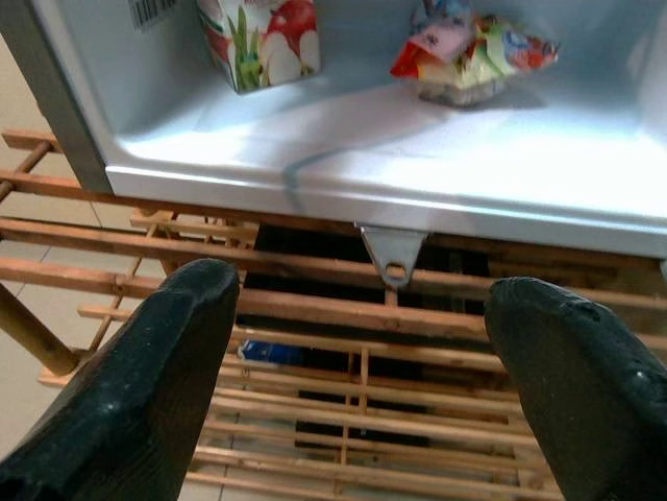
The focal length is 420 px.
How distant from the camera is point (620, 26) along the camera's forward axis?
0.329m

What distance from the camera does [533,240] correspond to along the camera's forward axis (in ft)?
0.871

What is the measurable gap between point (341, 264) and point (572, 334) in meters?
0.189

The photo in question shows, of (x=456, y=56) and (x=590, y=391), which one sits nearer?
(x=590, y=391)

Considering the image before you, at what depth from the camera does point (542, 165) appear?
26.4 centimetres

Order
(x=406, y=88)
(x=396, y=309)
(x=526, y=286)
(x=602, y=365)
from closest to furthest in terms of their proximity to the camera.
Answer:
(x=602, y=365), (x=526, y=286), (x=396, y=309), (x=406, y=88)

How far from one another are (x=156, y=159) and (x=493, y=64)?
0.759 ft

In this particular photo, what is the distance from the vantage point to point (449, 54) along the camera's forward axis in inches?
10.87

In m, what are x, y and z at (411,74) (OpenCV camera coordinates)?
(0.055, -0.118, 0.288)

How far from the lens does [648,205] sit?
0.800 feet

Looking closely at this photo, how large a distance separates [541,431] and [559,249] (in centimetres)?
22.4

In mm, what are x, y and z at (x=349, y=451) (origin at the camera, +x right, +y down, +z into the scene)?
(26, 299, 611)

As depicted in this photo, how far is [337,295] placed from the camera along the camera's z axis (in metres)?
0.262

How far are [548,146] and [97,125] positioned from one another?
283mm

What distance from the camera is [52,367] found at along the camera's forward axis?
0.395m

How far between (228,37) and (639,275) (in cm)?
32.4

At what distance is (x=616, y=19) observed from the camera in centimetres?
33.3

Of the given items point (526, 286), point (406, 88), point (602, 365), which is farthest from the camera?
point (406, 88)

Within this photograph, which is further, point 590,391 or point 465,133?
point 465,133

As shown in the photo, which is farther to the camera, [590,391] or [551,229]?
[551,229]

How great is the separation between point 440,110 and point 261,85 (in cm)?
13.3

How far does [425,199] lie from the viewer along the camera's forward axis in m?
0.253

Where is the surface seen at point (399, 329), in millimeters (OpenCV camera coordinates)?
(39, 48, 241)
